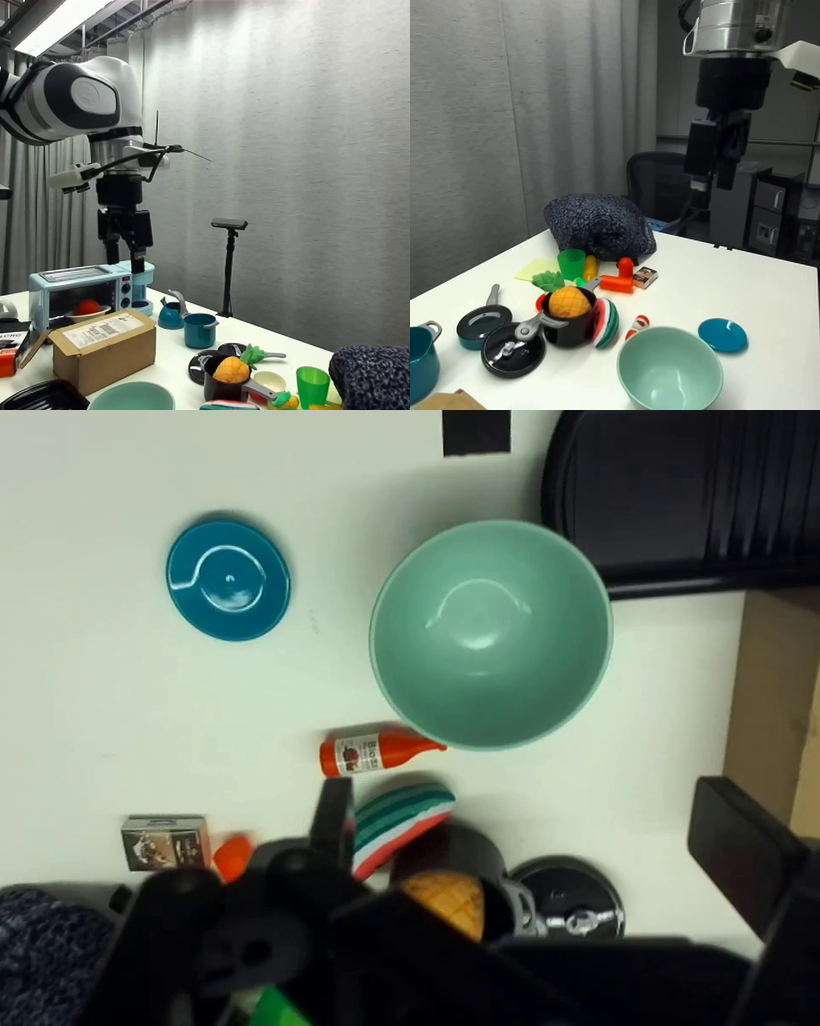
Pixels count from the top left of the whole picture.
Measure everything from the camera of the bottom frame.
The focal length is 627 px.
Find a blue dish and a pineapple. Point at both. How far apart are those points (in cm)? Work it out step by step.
Blue dish: pixel (229, 580), depth: about 49.3 cm
Pineapple: pixel (452, 900), depth: about 52.7 cm
Difference in the image plane: about 31.6 cm
Depth difference = 52.7 - 49.3 = 3.4 cm
Total distance = sqrt(difference in the image plane^2 + depth difference^2) = sqrt(31.6^2 + 3.4^2) = 31.8 cm
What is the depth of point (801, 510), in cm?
46.6
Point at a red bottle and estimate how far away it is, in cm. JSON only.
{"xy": [379, 753], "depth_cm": 53.5}
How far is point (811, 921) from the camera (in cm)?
9.1
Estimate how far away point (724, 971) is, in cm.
9.0
